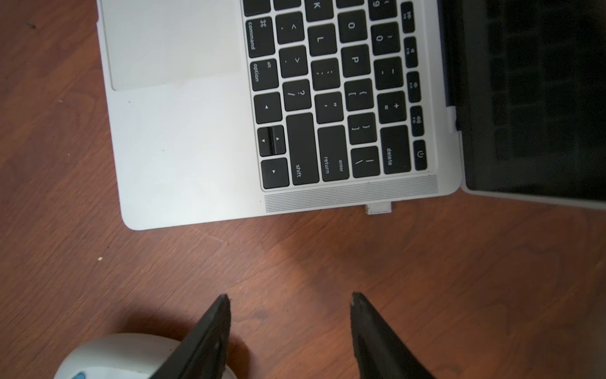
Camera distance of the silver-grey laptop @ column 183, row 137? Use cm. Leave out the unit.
14.0

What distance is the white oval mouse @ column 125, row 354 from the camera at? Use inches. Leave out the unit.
4.9

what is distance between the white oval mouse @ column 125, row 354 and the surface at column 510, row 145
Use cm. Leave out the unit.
24.1

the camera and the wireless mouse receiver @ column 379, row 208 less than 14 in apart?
yes

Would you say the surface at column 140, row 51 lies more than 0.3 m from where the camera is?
no

